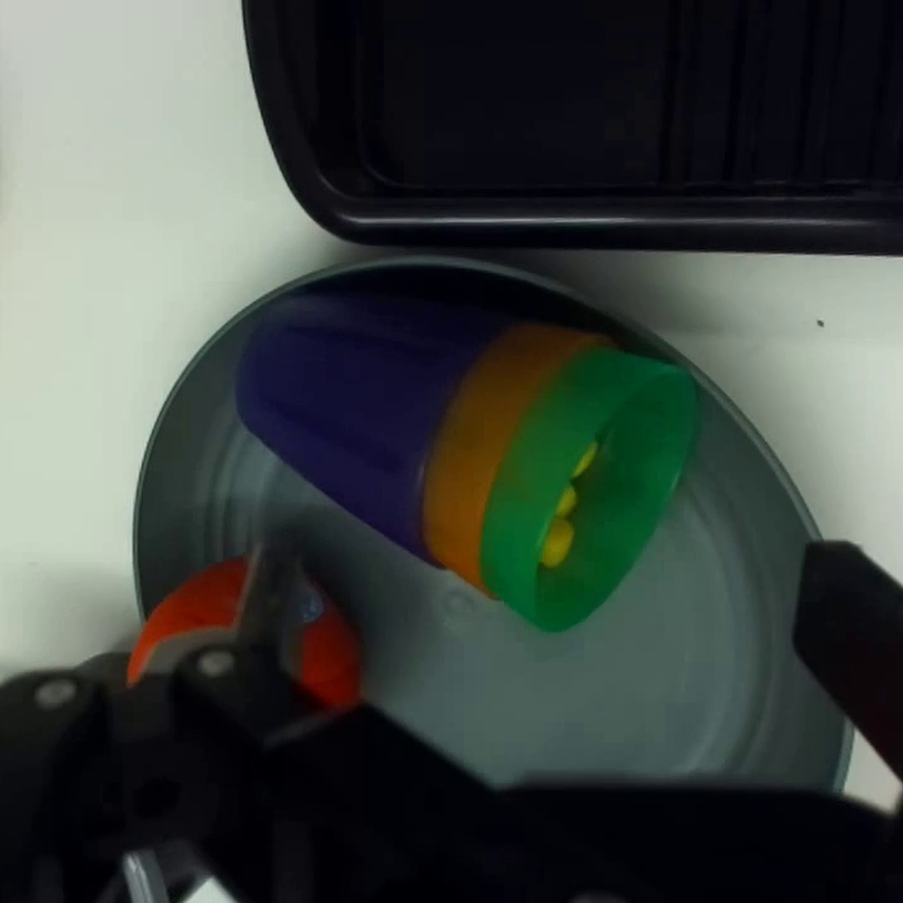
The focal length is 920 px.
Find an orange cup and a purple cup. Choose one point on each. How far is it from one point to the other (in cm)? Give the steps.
Orange cup: at (517, 368), depth ≈ 23.6 cm
Purple cup: at (355, 359), depth ≈ 26.1 cm
Offset across the image ≈ 4.2 cm
Depth offset = 26.1 - 23.6 = 2.5 cm
Total distance = √(offset across the image² + depth offset²) = √(4.2² + 2.5²) = 4.9 cm
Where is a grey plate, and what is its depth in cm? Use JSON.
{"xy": [667, 691], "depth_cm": 29.4}
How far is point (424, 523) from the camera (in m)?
0.247
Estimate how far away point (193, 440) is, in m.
0.349
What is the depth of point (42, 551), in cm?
44.9
